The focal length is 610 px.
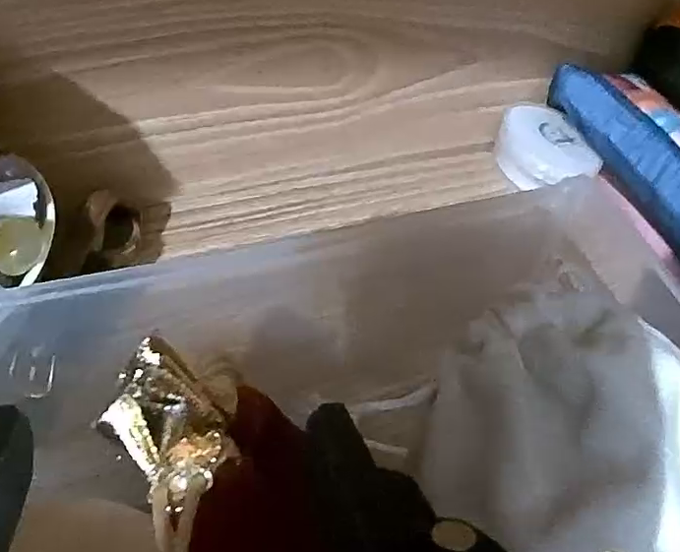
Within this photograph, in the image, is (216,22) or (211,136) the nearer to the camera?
(216,22)

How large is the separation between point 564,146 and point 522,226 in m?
0.145

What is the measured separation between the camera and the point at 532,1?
29.2 centimetres

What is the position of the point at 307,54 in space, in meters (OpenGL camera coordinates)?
(-0.011, 0.096, -0.253)

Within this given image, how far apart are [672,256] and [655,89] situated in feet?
0.354

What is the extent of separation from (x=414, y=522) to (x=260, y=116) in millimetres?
213

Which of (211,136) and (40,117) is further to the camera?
(211,136)

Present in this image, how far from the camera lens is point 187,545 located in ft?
0.344

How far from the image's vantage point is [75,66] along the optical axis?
0.666ft

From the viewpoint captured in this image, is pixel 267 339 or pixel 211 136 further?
pixel 211 136

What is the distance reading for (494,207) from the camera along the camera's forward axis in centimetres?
19.3

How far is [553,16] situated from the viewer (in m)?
0.307

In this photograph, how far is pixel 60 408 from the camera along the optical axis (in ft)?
0.586

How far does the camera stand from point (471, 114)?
1.080ft

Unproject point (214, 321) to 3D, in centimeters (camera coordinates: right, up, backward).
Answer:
(-3.6, -1.3, -16.9)

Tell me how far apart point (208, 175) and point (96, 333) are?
0.135 meters

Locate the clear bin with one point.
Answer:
(367, 259)

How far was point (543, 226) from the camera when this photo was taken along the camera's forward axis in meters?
0.215
